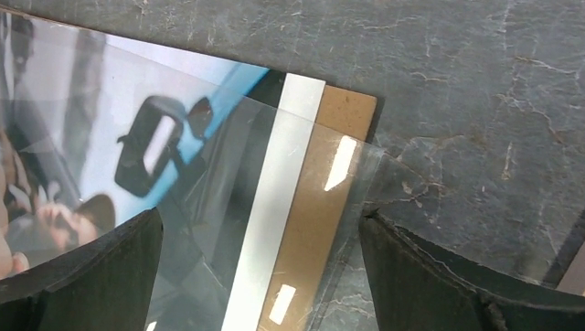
deeper object, the spot at column 64, row 208 vs the spot at column 554, row 122 ... the spot at column 64, row 208
the spot at column 47, row 48 distance from lens ... 8.7 in
the spot at column 134, row 33 range from camera ... 7.8 in
camera range to the spot at column 353, row 163 ... 6.1 in
